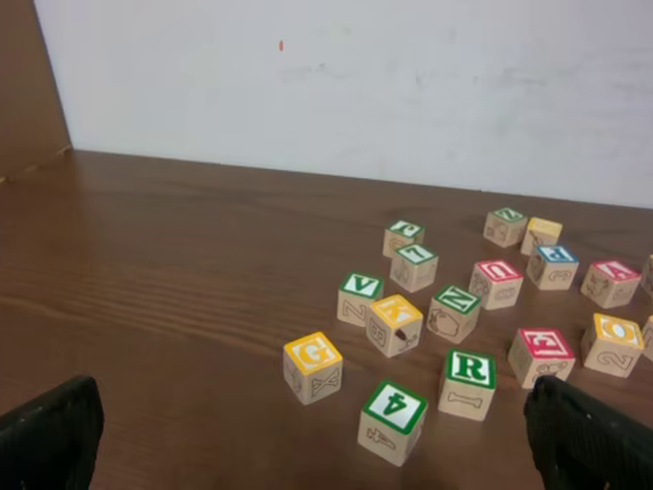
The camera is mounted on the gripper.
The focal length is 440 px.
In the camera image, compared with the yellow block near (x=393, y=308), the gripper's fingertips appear lower.
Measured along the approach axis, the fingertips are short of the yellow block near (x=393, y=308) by 208 mm.
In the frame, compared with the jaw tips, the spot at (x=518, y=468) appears lower.
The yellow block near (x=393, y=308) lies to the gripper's right.
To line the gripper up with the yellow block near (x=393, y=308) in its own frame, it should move 63 mm right and 117 mm down.
